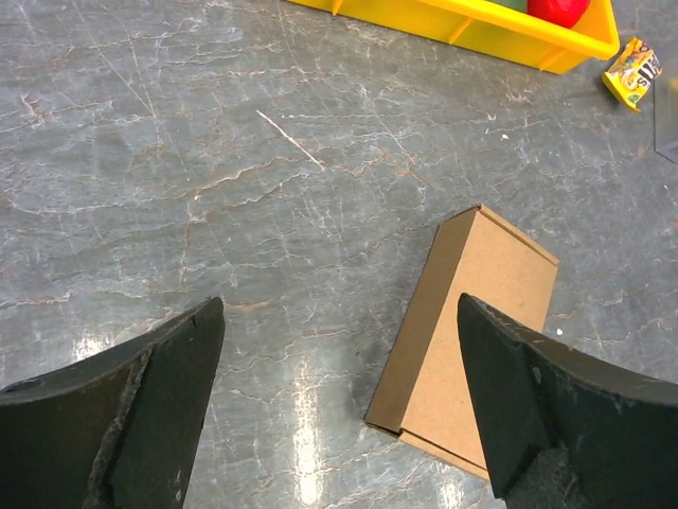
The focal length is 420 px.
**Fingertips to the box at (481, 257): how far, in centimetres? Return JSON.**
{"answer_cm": 19.7}

